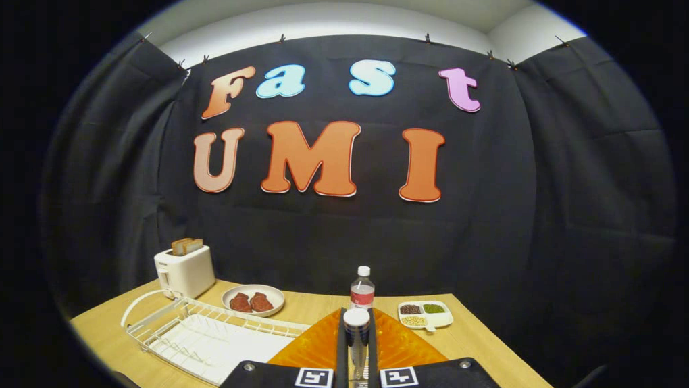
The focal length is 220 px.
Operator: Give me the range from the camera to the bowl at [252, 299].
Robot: Estimated at 55.1 centimetres.
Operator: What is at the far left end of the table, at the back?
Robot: It is a white toaster with bread in it.
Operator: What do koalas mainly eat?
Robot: Eucalyptus leaves
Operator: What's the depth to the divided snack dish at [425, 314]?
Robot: 49.3 centimetres or so.
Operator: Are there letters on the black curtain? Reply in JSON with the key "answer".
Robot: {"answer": "yes"}
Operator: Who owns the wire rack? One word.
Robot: Unknown
